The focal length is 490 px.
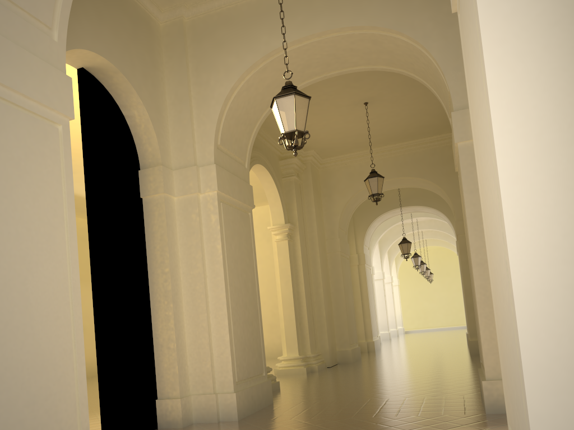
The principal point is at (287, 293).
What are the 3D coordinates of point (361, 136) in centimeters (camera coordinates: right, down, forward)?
(215, -452, 1419)

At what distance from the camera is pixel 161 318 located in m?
7.51

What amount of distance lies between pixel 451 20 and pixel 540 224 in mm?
5732

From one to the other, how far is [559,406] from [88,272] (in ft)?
69.2

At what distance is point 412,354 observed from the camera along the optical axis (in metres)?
16.5

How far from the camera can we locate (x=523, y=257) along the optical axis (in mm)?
2153

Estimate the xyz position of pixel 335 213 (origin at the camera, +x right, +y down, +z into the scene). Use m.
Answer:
(1.56, -2.59, 15.82)

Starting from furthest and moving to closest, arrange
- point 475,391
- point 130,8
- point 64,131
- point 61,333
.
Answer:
point 475,391 > point 130,8 > point 64,131 > point 61,333

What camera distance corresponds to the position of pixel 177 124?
7878 millimetres

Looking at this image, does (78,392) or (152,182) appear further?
(152,182)

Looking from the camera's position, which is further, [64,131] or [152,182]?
[152,182]

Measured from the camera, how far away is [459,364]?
12314 mm

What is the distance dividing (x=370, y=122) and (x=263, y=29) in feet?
20.5

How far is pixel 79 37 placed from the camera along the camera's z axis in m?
6.12

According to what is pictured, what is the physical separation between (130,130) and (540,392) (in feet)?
23.5

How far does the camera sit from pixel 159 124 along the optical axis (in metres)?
7.66

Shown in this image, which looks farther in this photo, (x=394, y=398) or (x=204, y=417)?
(x=394, y=398)

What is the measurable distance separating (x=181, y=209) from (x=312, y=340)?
756cm

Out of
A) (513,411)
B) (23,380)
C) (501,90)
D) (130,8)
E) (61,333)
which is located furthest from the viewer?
(130,8)

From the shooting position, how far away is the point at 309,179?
1511cm

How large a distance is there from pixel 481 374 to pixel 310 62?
5.58 meters

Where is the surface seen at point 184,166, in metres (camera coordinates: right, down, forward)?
(-1.63, -2.02, 7.81)

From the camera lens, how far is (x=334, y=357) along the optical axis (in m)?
15.3
